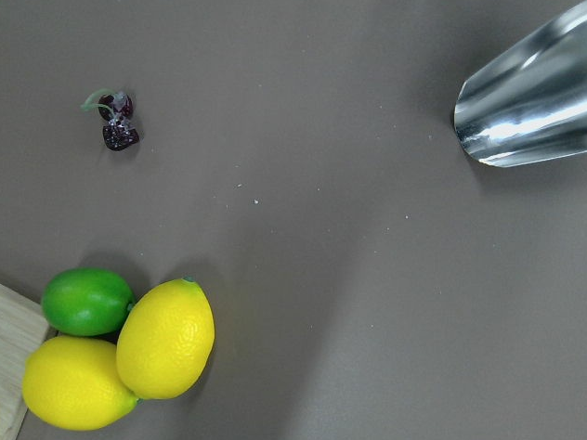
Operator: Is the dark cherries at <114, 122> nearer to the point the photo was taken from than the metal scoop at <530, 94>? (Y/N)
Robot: N
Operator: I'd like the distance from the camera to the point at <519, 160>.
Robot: 30.2 centimetres
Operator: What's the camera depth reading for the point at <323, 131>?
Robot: 33.8 centimetres
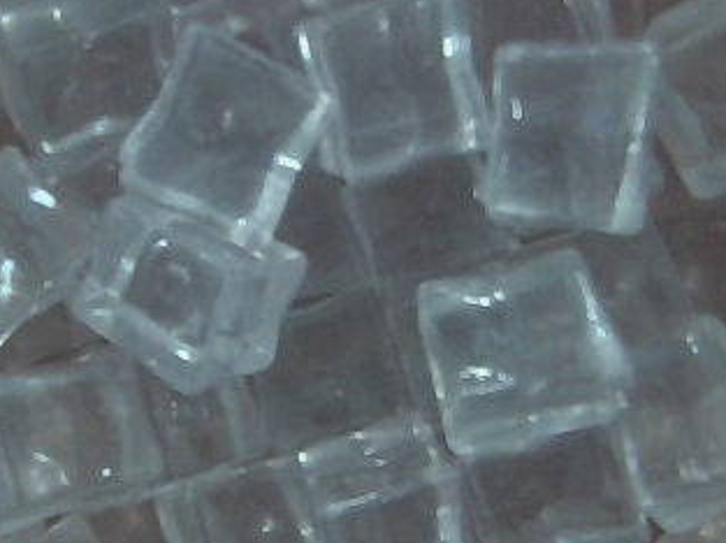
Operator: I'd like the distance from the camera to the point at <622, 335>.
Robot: 15.9 centimetres
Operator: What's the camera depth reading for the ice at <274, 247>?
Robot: 15.1 centimetres
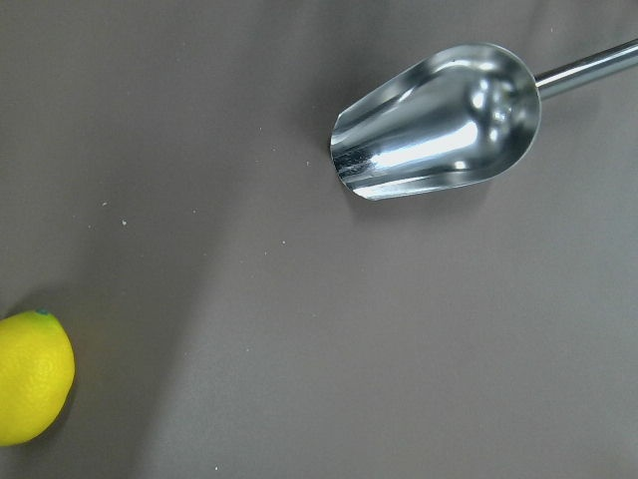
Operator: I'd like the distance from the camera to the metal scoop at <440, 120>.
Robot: 33.2 centimetres
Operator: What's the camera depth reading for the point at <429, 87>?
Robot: 33.1 centimetres
